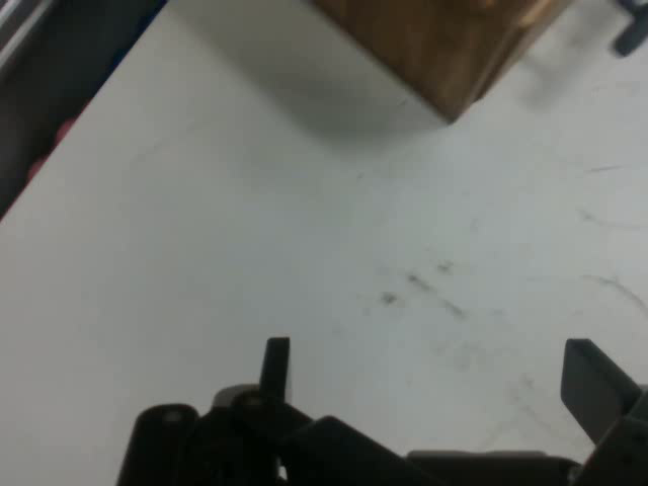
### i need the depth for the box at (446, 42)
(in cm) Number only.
39.0

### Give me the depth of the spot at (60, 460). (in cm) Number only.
41.7

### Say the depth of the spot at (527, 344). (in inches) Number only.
17.0

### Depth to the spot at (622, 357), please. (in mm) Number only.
430

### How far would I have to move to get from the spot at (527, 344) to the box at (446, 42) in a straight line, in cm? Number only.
21.3

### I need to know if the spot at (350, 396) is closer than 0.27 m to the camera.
no

